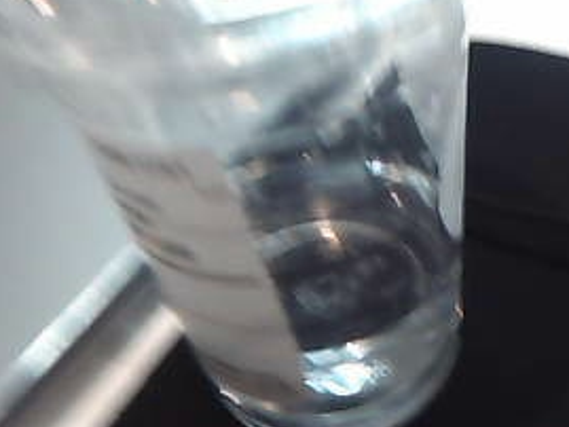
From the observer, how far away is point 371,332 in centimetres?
18.8

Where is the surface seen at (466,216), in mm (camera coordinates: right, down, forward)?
(48, 1, 252)

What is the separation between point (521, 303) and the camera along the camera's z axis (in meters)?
0.23

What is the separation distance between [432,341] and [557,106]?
0.11m

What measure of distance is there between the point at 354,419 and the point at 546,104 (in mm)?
128

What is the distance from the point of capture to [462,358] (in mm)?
217

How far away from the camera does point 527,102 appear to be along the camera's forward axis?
0.28m

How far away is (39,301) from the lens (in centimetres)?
23.1

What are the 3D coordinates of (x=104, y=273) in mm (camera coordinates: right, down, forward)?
(-43, 14, 236)

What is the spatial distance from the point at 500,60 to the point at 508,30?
1.06 inches

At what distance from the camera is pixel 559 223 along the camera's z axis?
0.799 feet

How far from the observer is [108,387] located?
0.755 feet

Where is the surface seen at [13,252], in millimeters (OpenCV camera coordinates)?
(-68, 10, 247)

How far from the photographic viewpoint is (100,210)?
0.25m

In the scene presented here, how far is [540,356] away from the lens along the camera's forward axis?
21.3cm

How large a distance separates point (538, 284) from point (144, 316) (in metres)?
0.10
